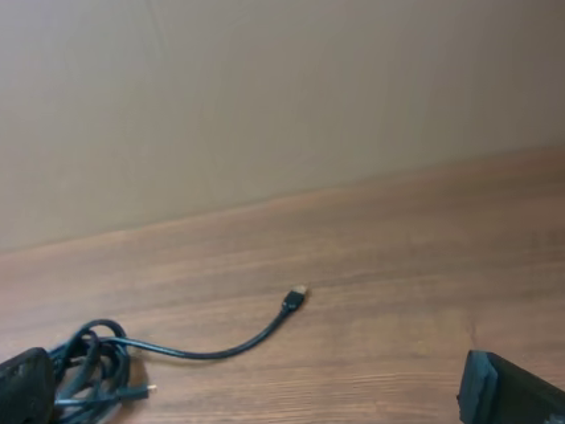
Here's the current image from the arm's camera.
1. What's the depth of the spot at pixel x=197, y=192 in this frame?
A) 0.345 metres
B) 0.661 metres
B
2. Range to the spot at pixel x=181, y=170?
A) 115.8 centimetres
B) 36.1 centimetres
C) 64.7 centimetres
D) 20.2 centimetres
C
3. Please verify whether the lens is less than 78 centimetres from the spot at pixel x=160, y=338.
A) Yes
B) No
A
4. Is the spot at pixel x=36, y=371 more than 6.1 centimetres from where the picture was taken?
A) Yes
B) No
A
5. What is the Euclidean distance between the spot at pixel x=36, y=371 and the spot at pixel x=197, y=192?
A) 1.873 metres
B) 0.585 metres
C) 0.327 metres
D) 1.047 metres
B
